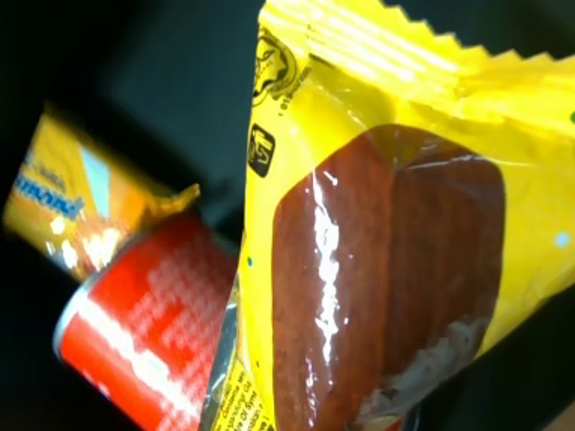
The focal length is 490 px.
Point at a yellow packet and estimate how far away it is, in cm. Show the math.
Location: (85, 201)
Edges: (62, 267), (118, 159)
Size in the image = √((118 - 62)² + (267 - 159)²) = 122 px
Actual size ≈ 4.8 cm
Depth = focal length · actual size / size in the image = 490 · 4.8 / 122 = 19.3 cm
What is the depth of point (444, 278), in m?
0.066
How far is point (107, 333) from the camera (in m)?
0.142
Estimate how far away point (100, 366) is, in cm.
14.5
